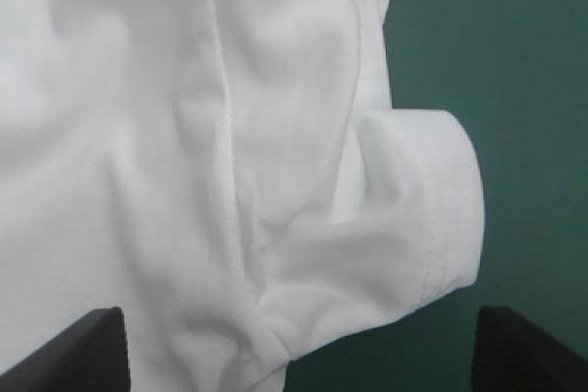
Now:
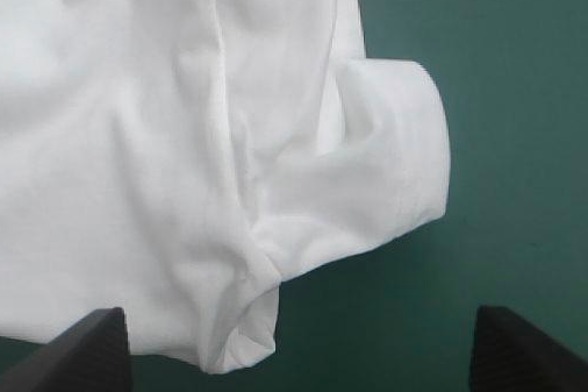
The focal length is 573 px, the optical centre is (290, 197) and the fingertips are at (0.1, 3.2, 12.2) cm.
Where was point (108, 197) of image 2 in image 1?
[101, 251]
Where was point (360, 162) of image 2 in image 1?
[382, 230]
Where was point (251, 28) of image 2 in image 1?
[261, 78]
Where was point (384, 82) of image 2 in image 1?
[411, 138]
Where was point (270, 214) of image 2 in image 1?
[278, 284]
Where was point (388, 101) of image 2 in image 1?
[416, 161]
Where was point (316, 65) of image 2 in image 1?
[335, 125]
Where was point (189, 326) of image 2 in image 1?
out of view
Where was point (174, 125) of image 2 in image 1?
[174, 179]
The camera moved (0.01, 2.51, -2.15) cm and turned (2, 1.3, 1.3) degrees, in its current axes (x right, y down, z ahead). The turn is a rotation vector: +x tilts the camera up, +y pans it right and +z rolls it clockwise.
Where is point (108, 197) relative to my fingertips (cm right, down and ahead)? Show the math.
Match in image 1: (101, 251)
Lens distortion: small
Without the rotation = (101, 251) rotated by (-2, -1.3, -1.3) degrees = (87, 276)
Parallax in y = 276 − 197 = 79 px
Pixels from centre = 276 − 197 = 79 px
Depth = (focal length × move down − pixels from centre × move ahead) ÷ parallax = (573 × 2.51 − 79 × (-2.15)) ÷ 79 = (1438.23 − (-169.85)) ÷ 79 = 1608.08 ÷ 79 = 20.4 cm
Right of the camera = (x − centre x) × depth ÷ focal length = (108 − 290) × 20.4 ÷ 573 = -6.5 cm
Down from the camera = (y − centre y) × depth ÷ focal length = (197 − 197) × 20.4 ÷ 573 = 0.0 cm
From the fingertips = (right, down, depth) − fingertips = (-6.5, 0.0, 20.4) − (0.1, 3.2, 12.2) = (-6.6, -3.2, 8.2) cm
Would the fingertips close on that exact spot? no
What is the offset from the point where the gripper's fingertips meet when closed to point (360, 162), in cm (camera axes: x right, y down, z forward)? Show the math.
Match in image 1: (382, 230)
Lens distortion: small
Without the rotation = (382, 230) rotated by (-2, -1.3, -1.3) degrees = (370, 248)
Parallax in y = 248 − 162 = 86 px
Pixels from centre = 248 − 197 = 51 px
Depth = (focal length × move down − pixels from centre × move ahead) ÷ parallax = (573 × 2.51 − 51 × (-2.15)) ÷ 86 = (1438.23 − (-109.65)) ÷ 86 = 1547.88 ÷ 86 = 18.0 cm
Right of the camera = (x − centre x) × depth ÷ focal length = (360 − 290) × 18.0 ÷ 573 = 2.2 cm
Down from the camera = (y − centre y) × depth ÷ focal length = (162 − 197) × 18.0 ÷ 573 = -1.1 cm
From the fingertips = (right, down, depth) − fingertips = (2.2, -1.1, 18.0) − (0.1, 3.2, 12.2) = (2.1, -4.3, 5.8) cm
Would the fingertips close on that exact spot? no
